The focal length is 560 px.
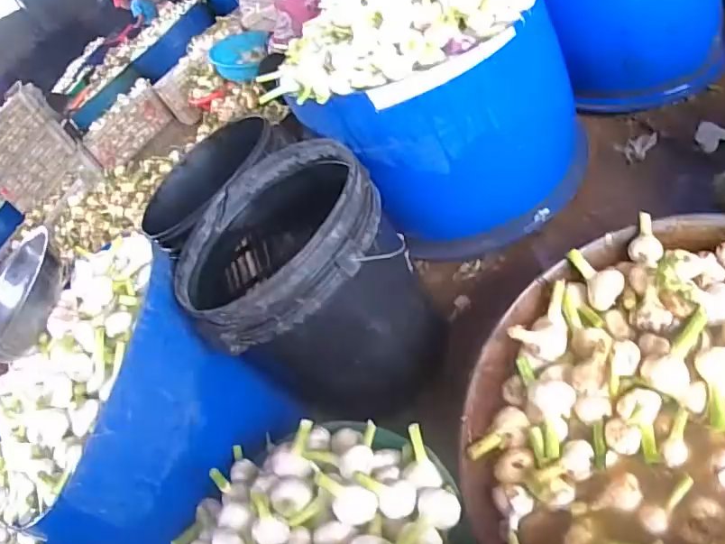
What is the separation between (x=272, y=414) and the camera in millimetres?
921

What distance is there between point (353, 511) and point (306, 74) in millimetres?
768

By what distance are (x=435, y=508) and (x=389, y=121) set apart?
2.023ft

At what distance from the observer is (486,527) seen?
1.980 ft

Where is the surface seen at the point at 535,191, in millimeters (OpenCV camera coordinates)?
(341, -170, 1079)

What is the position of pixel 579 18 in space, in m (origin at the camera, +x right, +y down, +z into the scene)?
(0.407, -0.545, 1.005)

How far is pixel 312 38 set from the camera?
102.7 cm

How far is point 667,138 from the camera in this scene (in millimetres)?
1086

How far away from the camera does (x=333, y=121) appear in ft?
3.202

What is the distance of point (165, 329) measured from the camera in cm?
84.1

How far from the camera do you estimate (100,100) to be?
3297 millimetres

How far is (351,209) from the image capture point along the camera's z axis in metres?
0.787

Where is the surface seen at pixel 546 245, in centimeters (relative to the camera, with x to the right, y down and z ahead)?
(37.5, -6.1, 110.4)

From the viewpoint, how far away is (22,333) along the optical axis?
792mm
